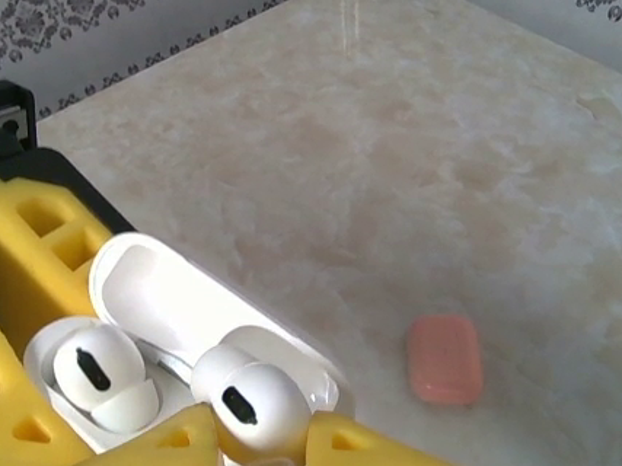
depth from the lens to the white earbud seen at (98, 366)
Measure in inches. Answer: 4.0 inches
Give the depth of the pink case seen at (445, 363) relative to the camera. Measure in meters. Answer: 0.361 meters
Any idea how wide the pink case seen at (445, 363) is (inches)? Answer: 1.7 inches
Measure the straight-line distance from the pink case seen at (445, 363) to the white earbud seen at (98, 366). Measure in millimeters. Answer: 302 millimeters
